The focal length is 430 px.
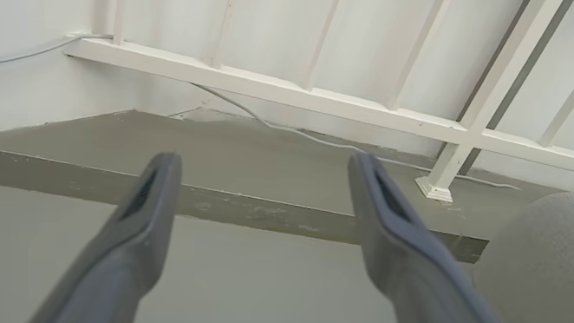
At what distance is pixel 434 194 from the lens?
3.494 feet

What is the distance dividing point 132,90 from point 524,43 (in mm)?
838

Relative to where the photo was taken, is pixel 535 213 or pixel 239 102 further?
pixel 239 102

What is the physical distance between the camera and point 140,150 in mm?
843

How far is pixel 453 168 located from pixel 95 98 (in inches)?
32.71

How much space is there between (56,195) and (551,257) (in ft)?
2.724

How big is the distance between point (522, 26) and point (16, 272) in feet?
3.402

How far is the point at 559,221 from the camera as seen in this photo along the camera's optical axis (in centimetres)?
66.5

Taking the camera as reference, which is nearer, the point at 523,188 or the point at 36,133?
the point at 36,133

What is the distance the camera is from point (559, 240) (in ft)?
2.124

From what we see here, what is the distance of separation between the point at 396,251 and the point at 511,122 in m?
1.308

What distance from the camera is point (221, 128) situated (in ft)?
3.377

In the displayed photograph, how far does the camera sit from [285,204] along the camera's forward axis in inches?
33.61

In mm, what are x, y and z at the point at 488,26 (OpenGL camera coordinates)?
(524, 353, -1130)

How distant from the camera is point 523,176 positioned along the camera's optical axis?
52.58 inches

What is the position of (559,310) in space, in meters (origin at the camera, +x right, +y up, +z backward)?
(0.372, -0.203, -0.611)

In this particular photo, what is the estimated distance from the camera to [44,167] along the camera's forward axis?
735 mm

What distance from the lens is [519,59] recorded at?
0.902 m

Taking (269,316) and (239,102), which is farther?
(239,102)

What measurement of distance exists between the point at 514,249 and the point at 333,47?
62.9 cm

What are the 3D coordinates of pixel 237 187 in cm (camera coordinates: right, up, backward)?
(-10.0, -5.2, -84.4)
